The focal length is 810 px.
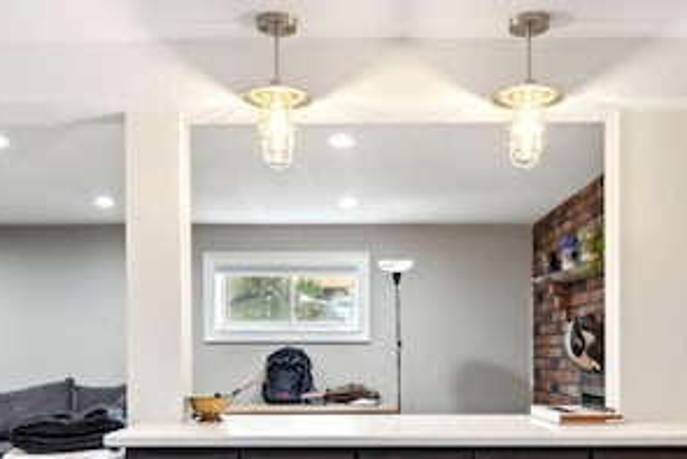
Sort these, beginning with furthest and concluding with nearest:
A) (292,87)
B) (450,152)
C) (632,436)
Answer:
(450,152)
(292,87)
(632,436)

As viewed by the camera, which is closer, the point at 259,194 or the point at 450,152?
the point at 450,152

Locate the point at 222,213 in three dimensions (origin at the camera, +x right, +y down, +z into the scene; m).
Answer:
(-0.93, -0.11, 6.32)

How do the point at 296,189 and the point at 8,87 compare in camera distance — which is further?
the point at 296,189

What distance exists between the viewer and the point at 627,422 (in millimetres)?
2624

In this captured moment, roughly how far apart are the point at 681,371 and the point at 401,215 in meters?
3.87

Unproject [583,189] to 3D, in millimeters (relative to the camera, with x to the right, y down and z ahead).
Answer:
(1578, -249, 5348)

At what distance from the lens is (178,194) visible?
9.27ft

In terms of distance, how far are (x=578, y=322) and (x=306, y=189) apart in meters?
1.96

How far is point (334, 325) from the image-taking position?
22.4 ft

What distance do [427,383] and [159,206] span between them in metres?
4.47

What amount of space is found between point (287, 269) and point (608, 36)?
4.51 metres

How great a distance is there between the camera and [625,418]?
2.66m

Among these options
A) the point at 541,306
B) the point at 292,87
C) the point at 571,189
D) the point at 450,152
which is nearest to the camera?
the point at 292,87

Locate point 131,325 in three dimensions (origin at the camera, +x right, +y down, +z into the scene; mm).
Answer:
(-722, 330, 2759)

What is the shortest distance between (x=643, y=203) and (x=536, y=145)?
0.52 meters

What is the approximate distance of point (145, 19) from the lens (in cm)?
260

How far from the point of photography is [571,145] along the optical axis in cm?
425

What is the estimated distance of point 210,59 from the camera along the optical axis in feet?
9.02

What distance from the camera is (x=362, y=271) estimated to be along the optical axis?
22.5ft

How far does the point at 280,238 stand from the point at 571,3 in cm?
465

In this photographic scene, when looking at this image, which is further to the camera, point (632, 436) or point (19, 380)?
point (19, 380)

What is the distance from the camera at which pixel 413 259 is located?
689 cm
